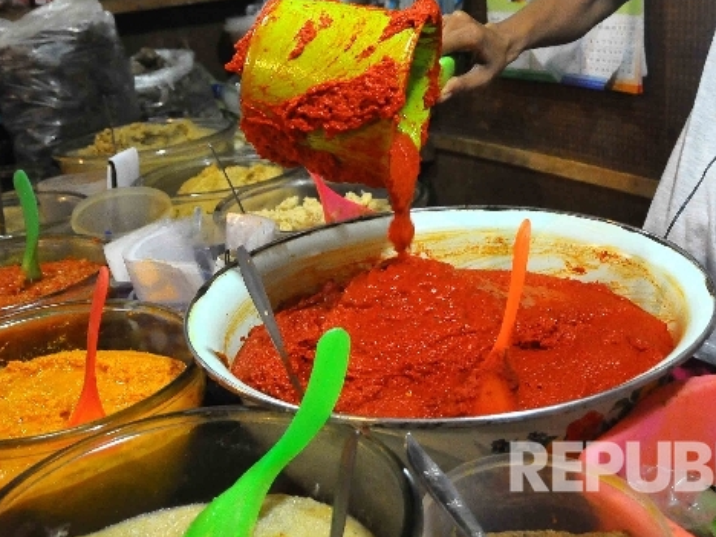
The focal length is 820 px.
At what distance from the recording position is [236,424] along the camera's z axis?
91cm

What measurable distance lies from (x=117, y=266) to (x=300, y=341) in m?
0.56

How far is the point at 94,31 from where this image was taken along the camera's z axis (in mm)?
2570

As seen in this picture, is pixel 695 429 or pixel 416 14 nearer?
pixel 695 429

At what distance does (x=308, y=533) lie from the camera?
33.0 inches

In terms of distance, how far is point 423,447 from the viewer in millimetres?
853

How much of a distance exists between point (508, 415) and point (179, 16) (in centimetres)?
292

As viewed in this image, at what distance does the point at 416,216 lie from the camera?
1427mm

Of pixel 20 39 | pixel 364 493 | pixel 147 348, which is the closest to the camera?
pixel 364 493

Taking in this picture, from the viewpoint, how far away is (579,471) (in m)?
0.75

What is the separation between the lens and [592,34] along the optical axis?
7.91 feet

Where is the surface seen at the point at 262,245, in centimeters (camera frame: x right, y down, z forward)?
(-16, -4, 136)

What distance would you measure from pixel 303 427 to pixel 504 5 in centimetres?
225

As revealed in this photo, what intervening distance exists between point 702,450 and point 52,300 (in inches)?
40.6

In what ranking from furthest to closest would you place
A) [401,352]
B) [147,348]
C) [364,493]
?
[147,348], [401,352], [364,493]

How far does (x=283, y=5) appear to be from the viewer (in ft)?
3.90

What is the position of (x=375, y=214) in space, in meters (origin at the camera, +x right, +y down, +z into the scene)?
(0.03, -0.10, 1.46)

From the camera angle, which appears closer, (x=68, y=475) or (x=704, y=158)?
(x=68, y=475)

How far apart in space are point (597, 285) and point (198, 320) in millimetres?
617

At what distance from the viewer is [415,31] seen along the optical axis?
109 centimetres

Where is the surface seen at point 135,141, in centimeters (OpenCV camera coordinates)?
(-65, -37, 245)

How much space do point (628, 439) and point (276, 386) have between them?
0.44 metres

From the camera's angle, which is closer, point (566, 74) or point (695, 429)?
point (695, 429)
